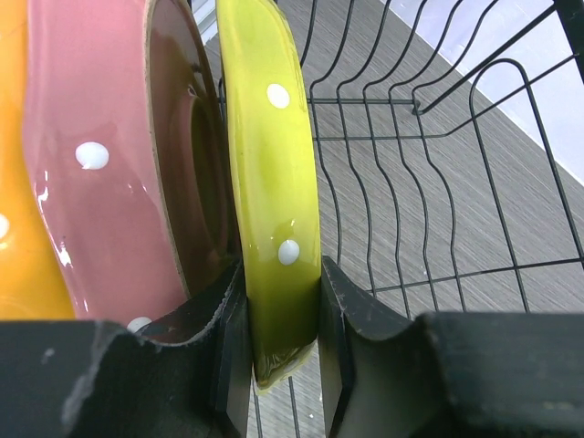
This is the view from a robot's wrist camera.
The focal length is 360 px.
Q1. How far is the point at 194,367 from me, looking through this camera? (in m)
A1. 0.055 metres

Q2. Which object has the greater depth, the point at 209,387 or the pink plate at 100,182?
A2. The pink plate at 100,182

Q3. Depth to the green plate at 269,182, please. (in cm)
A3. 10.7 centimetres

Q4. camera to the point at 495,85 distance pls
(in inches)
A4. 15.4 inches

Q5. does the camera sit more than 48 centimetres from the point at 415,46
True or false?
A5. False

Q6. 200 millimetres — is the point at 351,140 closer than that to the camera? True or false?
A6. False

